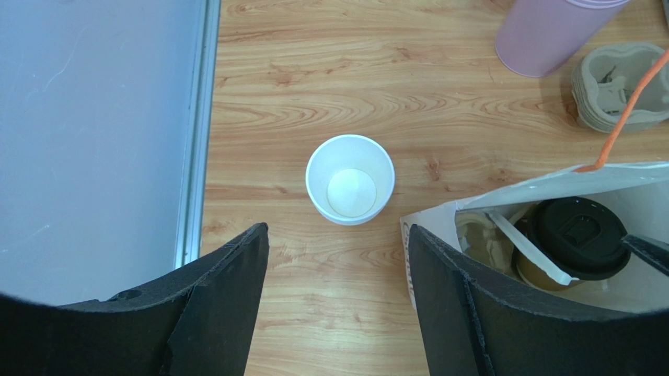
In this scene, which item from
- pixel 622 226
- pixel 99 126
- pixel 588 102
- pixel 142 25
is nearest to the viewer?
pixel 622 226

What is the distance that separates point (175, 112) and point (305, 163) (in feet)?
0.74

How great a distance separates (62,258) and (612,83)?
67.6cm

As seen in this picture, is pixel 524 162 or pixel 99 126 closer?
pixel 99 126

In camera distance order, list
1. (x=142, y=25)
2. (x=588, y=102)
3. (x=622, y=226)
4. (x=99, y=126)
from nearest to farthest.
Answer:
(x=622, y=226) < (x=99, y=126) < (x=588, y=102) < (x=142, y=25)

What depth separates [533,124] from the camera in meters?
0.47

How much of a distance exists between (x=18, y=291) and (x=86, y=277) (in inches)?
2.62

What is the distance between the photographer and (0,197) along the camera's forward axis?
0.27 metres

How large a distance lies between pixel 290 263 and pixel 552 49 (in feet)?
1.42

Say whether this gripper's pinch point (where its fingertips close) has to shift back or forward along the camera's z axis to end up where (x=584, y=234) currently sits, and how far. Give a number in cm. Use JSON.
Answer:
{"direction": "forward", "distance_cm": 17.6}

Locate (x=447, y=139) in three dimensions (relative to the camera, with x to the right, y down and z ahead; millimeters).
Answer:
(151, -73, 473)

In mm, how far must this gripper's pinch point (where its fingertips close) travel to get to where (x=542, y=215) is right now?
276

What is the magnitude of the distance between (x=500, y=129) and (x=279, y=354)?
1.393 ft

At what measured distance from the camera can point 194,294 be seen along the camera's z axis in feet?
0.24

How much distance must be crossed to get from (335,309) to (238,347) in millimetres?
354

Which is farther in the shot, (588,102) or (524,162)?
(524,162)

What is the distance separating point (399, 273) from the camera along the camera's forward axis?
444 millimetres

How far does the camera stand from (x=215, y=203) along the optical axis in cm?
48.1

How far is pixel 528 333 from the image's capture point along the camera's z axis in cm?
5.4

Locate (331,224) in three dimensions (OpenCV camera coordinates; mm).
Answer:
(-10, 45, 464)

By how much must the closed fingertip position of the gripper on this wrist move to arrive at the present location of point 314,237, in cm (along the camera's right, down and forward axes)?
(-3.3, 4.4, 31.2)

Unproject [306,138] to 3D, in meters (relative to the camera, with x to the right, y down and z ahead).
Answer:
(-0.047, -0.077, 0.489)

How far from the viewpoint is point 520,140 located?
46.5 centimetres

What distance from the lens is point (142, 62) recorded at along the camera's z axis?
17.41 inches

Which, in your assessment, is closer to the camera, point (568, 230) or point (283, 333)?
point (568, 230)

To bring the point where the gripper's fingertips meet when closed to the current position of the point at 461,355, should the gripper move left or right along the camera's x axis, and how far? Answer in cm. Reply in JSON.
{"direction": "right", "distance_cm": 3.1}

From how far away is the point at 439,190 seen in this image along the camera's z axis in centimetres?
46.1
